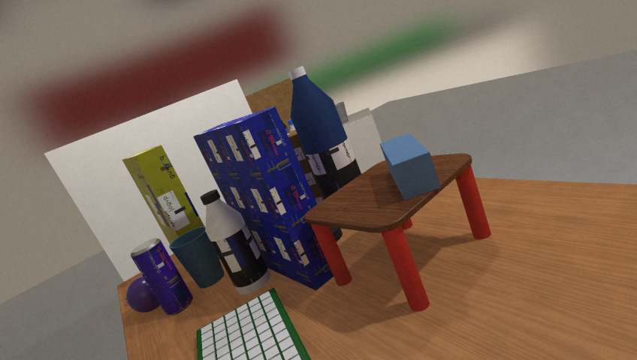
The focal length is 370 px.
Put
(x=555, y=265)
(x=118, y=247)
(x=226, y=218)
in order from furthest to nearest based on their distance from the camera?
(x=118, y=247)
(x=226, y=218)
(x=555, y=265)

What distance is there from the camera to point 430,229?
0.597 m

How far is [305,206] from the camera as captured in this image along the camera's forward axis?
0.546 metres

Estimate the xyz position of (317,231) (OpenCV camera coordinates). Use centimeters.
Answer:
(-0.2, 7.2, 52.0)

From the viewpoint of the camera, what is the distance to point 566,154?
226.4 centimetres

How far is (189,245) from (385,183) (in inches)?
15.23

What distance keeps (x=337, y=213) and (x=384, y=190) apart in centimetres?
7.0

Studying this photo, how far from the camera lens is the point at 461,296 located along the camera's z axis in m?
0.429

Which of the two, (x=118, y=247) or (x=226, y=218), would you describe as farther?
(x=118, y=247)

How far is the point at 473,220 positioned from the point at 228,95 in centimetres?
111.7

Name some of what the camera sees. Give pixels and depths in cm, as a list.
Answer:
- box (267,192): 52.2 cm
- block (410,166): 42.6 cm
- bottle (321,134): 68.4 cm
- ball (141,296): 68.2 cm

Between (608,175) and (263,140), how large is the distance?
2.048m

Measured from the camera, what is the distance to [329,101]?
687 mm

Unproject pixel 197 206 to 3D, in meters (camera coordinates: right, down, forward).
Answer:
(-0.442, 0.098, 1.367)

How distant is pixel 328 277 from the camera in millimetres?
571

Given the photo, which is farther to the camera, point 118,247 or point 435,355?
point 118,247

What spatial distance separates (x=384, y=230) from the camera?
0.401 m

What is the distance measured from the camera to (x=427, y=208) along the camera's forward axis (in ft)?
2.188
